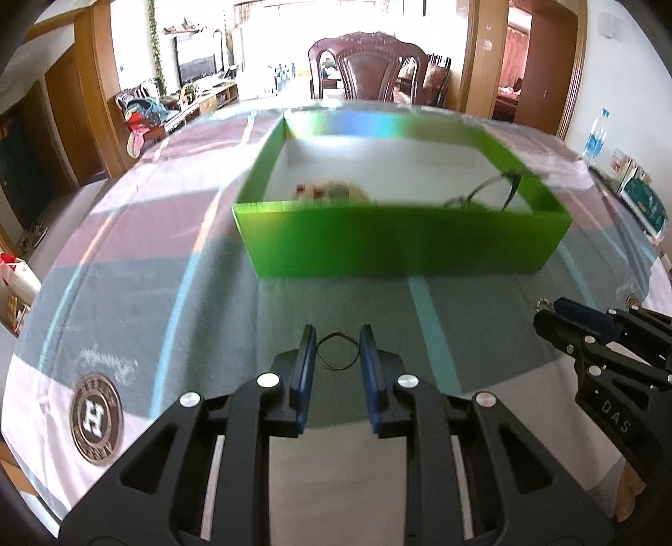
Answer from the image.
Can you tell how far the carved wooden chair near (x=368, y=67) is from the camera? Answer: 74.4 centimeters
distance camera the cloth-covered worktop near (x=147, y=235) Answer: 24.5 centimeters
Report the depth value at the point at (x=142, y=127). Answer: 187.7 centimeters
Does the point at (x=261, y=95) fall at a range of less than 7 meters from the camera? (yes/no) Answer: yes
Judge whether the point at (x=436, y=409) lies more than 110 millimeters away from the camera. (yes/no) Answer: no
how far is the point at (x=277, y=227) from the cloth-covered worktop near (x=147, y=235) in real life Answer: 20.3 centimeters
